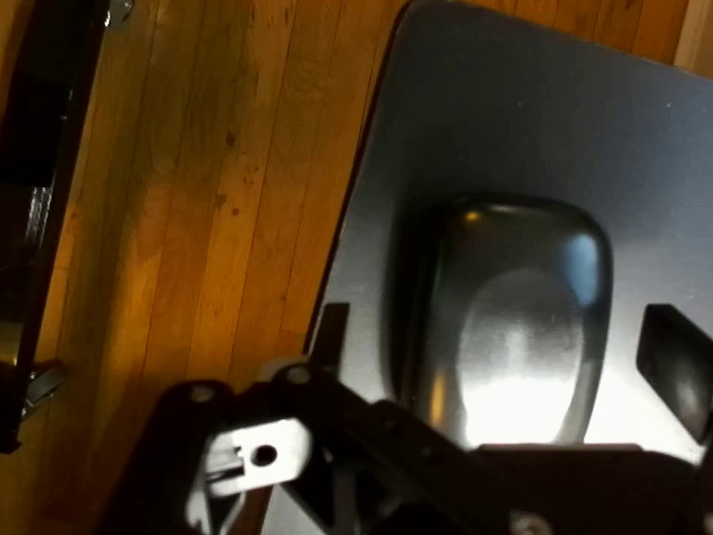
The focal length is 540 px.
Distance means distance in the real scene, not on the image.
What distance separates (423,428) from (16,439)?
848 mm

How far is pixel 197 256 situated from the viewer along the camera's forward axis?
85.5 cm

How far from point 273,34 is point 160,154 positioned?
246 millimetres

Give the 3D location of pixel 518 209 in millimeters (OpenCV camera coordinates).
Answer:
(49, -18, 161)

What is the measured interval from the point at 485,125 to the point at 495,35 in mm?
29

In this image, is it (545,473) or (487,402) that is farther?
(487,402)

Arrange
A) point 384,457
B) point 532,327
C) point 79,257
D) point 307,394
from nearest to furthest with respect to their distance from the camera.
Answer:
point 384,457 → point 307,394 → point 532,327 → point 79,257

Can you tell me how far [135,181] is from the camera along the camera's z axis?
841 mm

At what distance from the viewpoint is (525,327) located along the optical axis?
0.156 meters

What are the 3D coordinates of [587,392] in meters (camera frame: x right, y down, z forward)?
(0.070, 0.038, 0.162)

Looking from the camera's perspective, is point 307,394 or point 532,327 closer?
point 307,394

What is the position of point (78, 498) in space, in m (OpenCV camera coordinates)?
(-0.441, 0.368, 0.896)

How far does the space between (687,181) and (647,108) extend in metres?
0.029

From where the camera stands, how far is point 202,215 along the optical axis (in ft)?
2.782

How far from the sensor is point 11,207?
651mm

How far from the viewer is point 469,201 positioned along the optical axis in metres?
0.167

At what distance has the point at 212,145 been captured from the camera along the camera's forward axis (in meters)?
0.835

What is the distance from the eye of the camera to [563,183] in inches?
7.12

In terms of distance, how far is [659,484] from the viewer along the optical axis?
0.276 feet

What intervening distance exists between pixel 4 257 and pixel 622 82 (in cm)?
69.8

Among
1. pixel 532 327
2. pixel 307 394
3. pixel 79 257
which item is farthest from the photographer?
pixel 79 257

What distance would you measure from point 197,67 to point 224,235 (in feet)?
0.820

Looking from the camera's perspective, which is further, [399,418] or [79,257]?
[79,257]
